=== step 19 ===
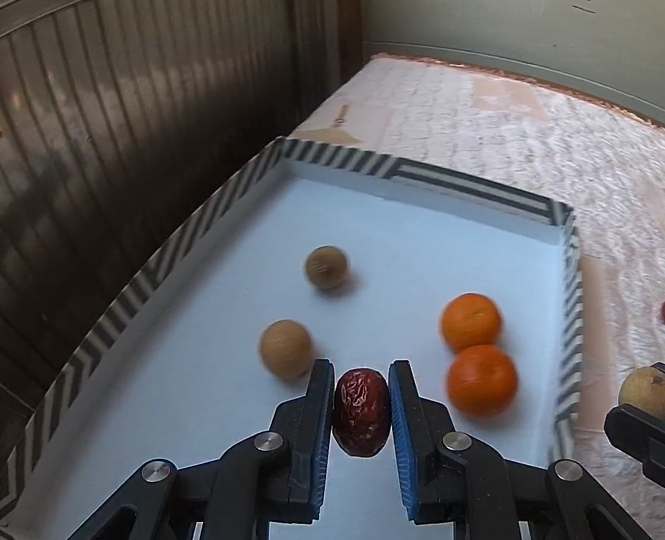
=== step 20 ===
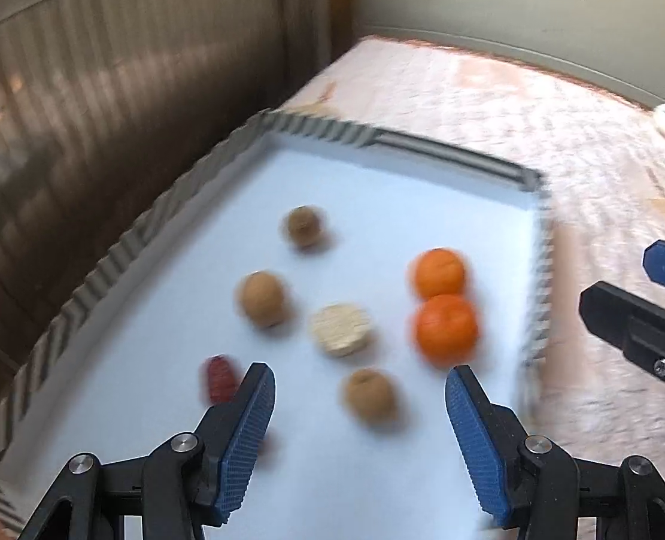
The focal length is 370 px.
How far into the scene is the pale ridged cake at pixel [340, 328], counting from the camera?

169 mm.

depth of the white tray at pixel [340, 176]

270 mm.

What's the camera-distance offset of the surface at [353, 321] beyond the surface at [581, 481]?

111 mm.

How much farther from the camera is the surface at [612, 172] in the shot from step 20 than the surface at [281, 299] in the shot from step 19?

76 mm.

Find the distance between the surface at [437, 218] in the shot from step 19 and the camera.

250 mm.

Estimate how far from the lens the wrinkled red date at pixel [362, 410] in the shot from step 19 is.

100 mm.

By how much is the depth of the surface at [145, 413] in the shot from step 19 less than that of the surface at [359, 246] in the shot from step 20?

58 mm.

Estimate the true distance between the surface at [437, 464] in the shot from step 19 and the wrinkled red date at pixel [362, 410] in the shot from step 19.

32 mm.

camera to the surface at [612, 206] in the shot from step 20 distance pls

250 mm.

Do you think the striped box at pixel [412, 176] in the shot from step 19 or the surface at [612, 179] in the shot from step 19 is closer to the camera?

The striped box at pixel [412, 176] in the shot from step 19.

